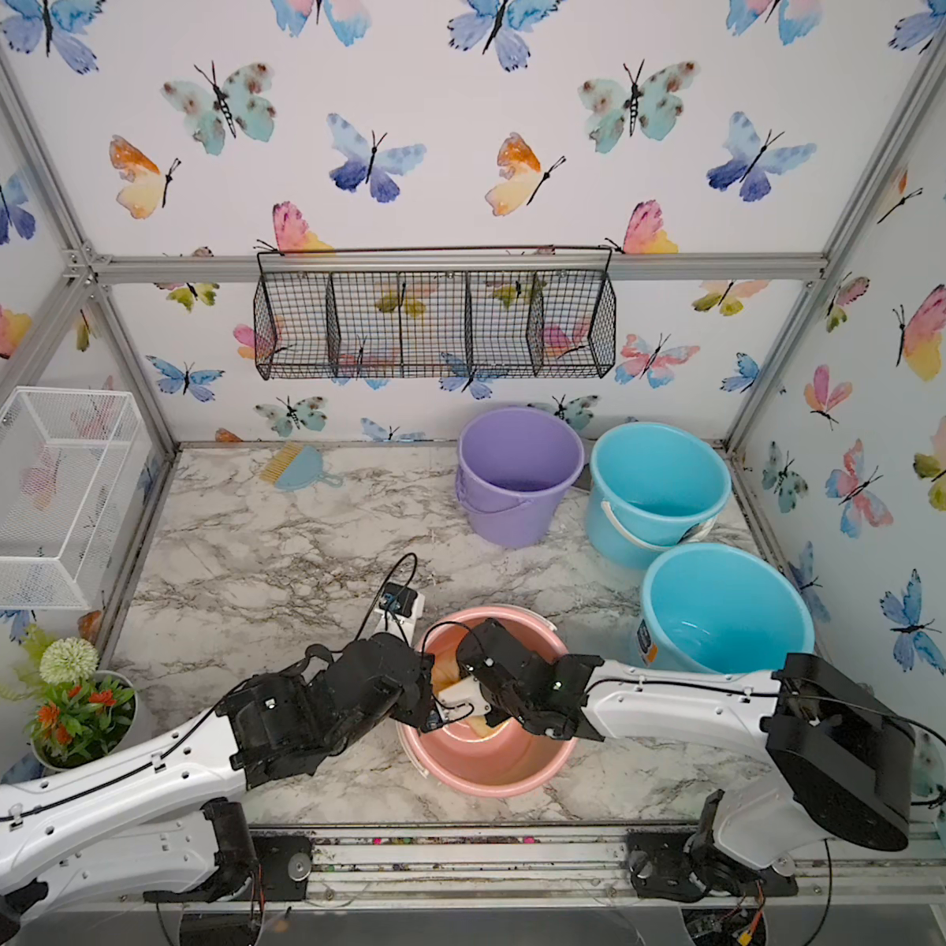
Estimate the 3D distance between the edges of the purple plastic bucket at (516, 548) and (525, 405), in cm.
25.7
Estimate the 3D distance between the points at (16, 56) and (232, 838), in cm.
98.6
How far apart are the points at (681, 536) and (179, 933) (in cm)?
87.6
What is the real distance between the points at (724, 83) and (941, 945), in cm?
110.1
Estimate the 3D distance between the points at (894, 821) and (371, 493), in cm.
88.9
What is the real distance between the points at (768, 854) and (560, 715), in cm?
24.7
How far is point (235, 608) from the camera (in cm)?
99.6
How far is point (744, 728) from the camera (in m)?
0.473
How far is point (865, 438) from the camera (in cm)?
91.7
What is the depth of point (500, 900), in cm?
73.4
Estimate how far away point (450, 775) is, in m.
0.675
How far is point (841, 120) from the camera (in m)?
0.815
